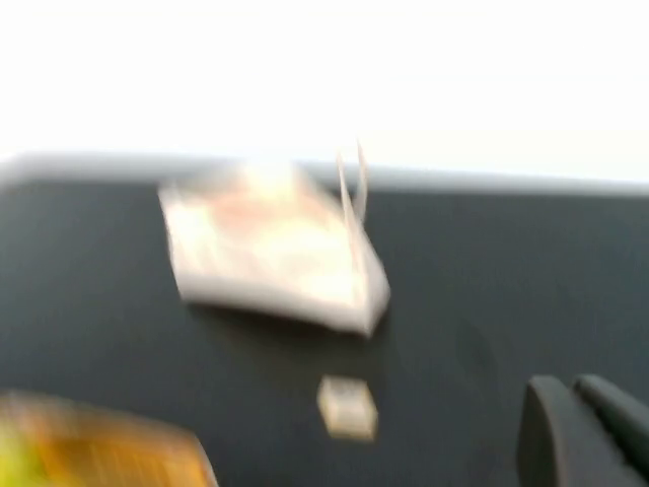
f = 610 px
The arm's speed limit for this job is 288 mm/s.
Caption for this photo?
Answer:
A blurry view of a pale bag-like item and a small light block on a dark surface.
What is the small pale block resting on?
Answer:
The small pale block is on the dark surface.
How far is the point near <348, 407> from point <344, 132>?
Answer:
36.2 centimeters
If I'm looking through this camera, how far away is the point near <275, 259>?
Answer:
54.4 centimeters
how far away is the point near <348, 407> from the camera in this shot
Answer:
45.5 centimeters
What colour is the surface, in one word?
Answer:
Black
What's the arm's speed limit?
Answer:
The arm's speed limit is 288 mm/s.
